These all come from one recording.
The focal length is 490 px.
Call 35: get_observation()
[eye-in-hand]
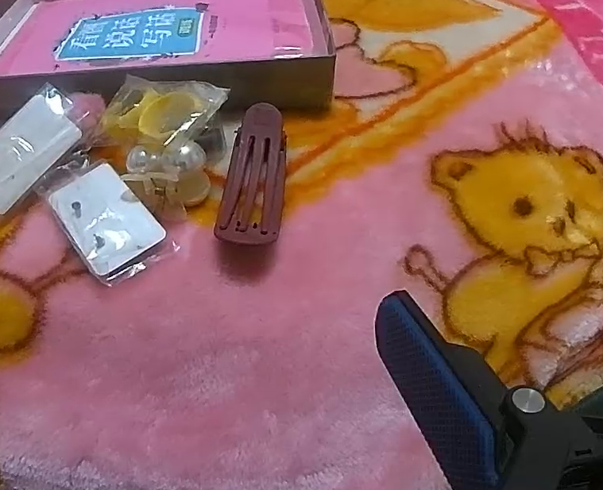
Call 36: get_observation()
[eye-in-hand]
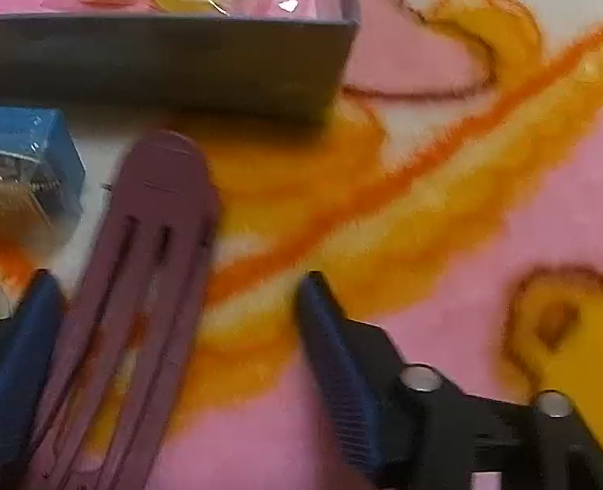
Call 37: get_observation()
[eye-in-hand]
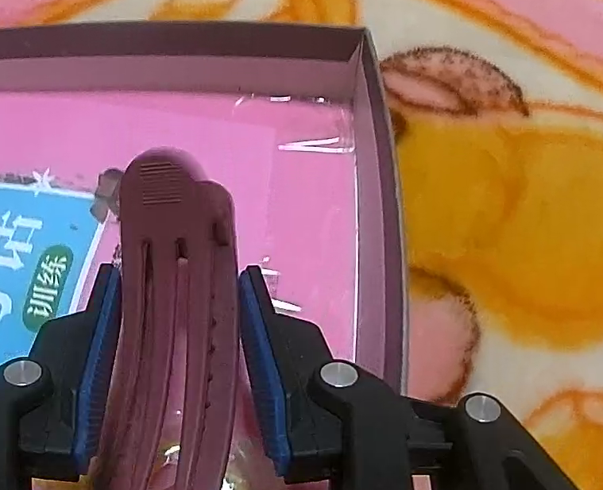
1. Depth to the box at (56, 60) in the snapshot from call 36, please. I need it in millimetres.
~118 mm
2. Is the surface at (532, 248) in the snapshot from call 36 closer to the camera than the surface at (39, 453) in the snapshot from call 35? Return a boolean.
True
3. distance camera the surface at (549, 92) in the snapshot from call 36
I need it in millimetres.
~179 mm
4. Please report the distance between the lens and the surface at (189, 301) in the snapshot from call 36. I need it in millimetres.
~113 mm
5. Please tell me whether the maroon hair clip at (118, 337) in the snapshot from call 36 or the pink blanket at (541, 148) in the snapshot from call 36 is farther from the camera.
The pink blanket
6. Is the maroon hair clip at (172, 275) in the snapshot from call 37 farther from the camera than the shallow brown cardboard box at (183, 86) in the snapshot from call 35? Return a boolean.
False
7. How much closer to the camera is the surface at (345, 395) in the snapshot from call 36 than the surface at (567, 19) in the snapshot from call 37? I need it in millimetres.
168 mm
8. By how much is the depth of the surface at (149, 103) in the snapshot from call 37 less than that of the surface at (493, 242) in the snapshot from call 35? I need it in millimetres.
54 mm
